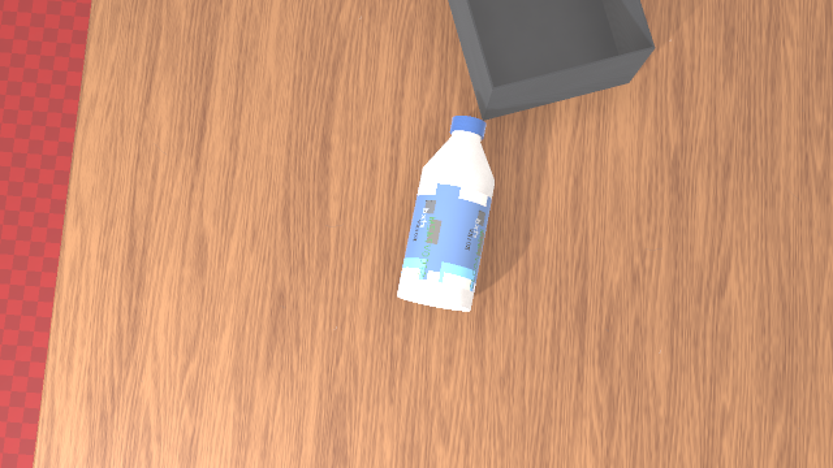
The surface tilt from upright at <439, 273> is 89 deg.
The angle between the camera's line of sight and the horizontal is 81 deg.
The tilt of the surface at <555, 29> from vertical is 90 deg.
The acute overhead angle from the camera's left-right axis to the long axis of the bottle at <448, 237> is 79 deg.
